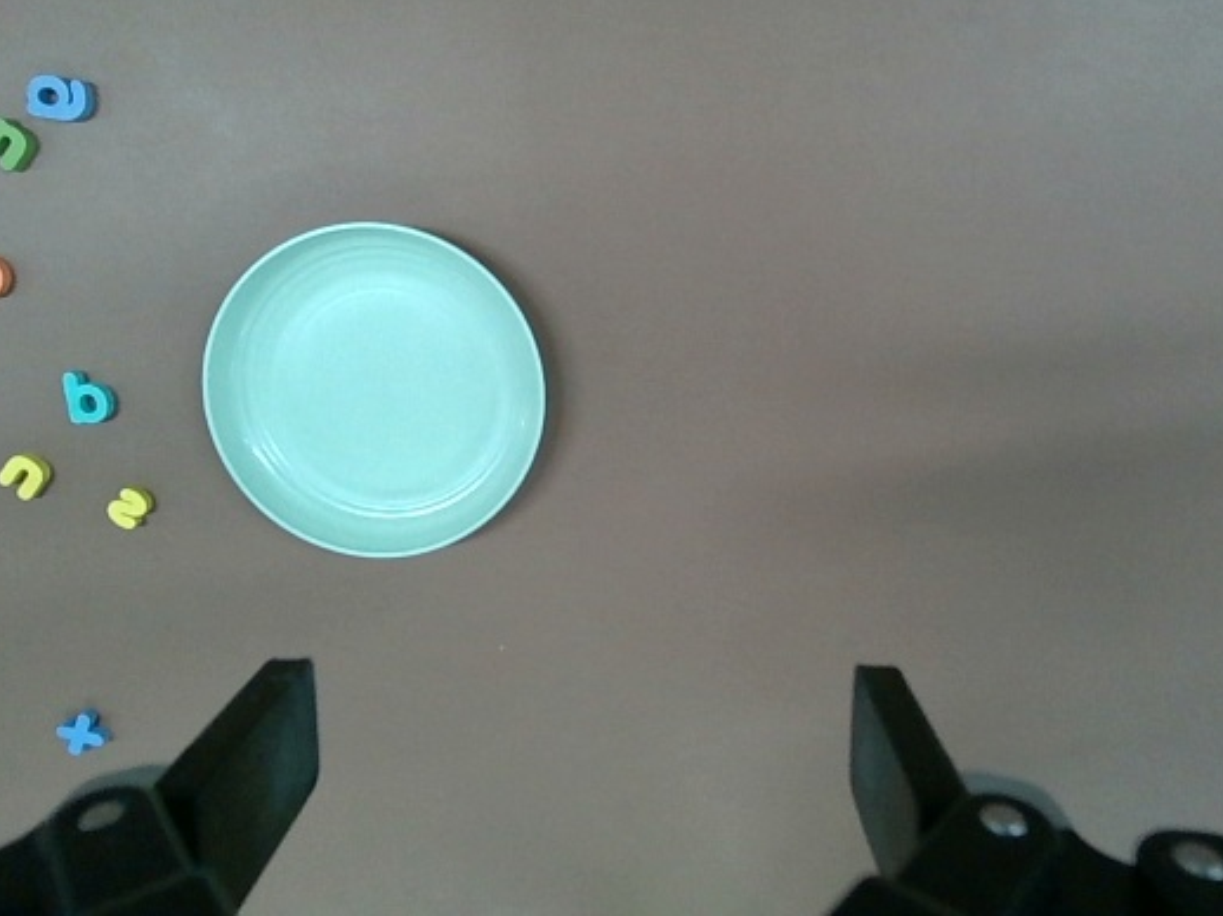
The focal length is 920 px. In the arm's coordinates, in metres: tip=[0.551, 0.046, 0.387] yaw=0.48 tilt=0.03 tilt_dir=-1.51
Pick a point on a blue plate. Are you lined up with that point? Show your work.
Blue plate: at (371, 371)
Where the gripper would land: (635, 361)
Offset right in the picture ≈ -0.158 m
Offset up in the picture ≈ -0.004 m
Picture right, in the arm's axes = (cos(yaw), sin(yaw)) = (cos(0.48), sin(0.48)) = (0.887, 0.462)
Picture up, in the arm's axes = (-sin(yaw), cos(yaw)) = (-0.462, 0.887)
Move = offset right × picture right + offset up × picture up = -0.158 × (0.887, 0.462) + (-0.004) × (-0.462, 0.887) = (-0.138, -0.077) m
Goal = tip + move = (0.551, 0.046) + (-0.138, -0.077) = (0.413, -0.031) m
Distance to move = √((-0.138)² + (-0.077)²) = 0.158 m
Lined up (within 0.02 m)? 0.158 ≥ 0.02, so no
